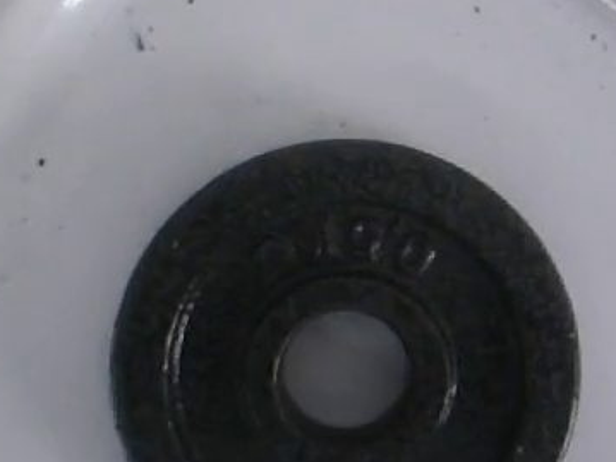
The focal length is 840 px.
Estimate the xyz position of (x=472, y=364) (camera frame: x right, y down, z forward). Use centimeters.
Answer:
(3.1, 2.5, 15.8)

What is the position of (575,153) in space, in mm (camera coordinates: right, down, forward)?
(54, -15, 169)

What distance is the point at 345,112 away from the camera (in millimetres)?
168

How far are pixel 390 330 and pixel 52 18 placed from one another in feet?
0.290

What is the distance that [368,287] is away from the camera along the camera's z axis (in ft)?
0.514

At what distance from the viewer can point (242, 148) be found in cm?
16.8

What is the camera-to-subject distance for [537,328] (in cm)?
15.7

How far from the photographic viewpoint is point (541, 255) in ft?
0.513

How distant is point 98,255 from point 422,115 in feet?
0.229

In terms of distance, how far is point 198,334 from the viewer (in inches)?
6.22

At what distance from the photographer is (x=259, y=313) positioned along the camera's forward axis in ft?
0.517

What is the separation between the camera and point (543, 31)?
0.168m

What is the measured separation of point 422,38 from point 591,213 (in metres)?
0.049

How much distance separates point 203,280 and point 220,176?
0.065 feet

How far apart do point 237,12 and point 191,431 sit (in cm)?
8.1

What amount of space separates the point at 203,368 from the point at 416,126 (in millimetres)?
63

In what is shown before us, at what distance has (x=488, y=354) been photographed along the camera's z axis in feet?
0.519

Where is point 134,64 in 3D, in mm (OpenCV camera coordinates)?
(-34, -32, 168)
